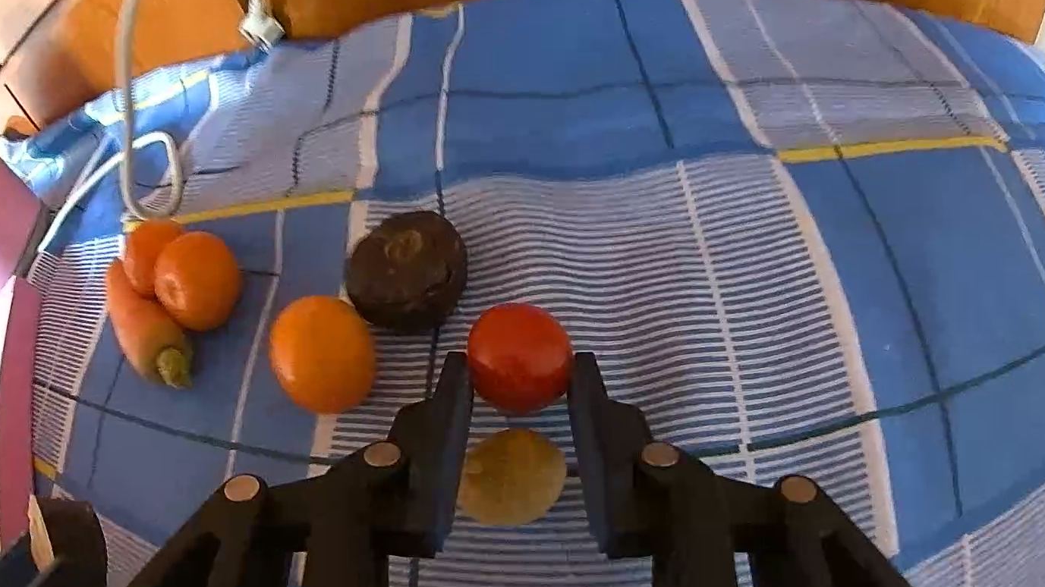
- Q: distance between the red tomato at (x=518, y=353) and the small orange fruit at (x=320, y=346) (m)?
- about 0.06 m
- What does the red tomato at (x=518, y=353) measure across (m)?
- about 0.03 m
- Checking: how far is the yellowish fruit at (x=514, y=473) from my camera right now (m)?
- about 0.10 m
